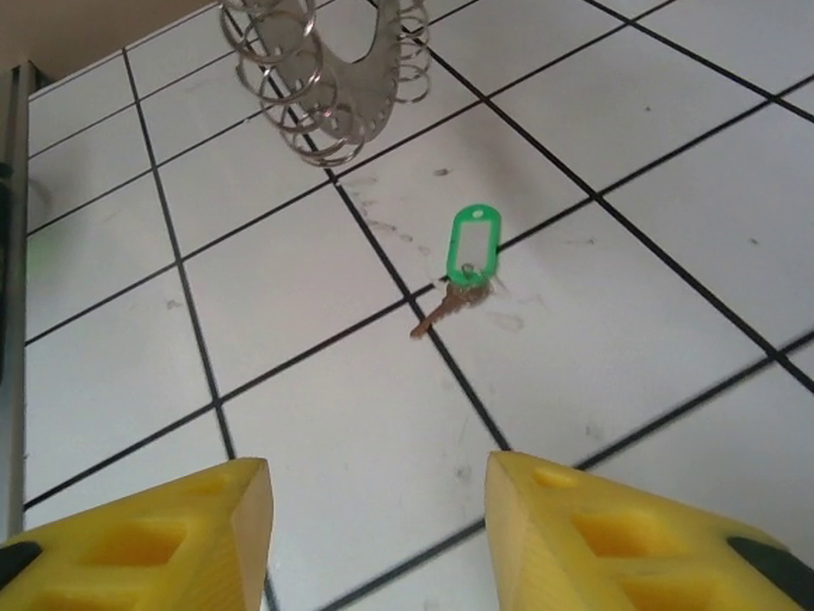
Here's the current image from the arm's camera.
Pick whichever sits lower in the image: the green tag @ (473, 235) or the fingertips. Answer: The fingertips
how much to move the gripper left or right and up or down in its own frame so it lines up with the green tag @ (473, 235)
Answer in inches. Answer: 1.9 in to the right / 1.1 in down
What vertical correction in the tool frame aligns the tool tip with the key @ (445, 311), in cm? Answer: 4.9 cm down
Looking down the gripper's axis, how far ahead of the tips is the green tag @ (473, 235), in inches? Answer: 7.0 in
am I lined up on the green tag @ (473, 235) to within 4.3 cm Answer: No
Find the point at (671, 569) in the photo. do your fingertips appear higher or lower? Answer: Higher
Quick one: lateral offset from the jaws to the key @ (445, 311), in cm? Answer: 3.3 cm to the right
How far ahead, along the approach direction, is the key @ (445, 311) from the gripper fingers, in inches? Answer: 5.7 in
